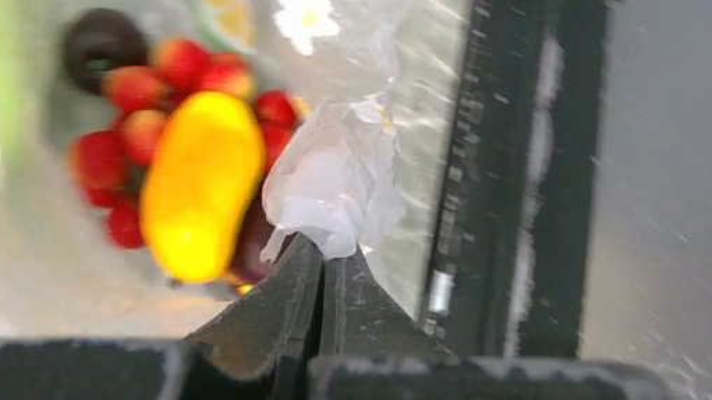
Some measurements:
After turning this image 90 degrees to the left, is the dark maroon fruit at [105, 43] in the top or bottom half? Answer in JSON.
Answer: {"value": "bottom"}
Which way should the camera pan to bring the dark maroon fruit at [105, 43] to the middle of the frame: right or left? Answer in JSON.
Answer: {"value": "left"}
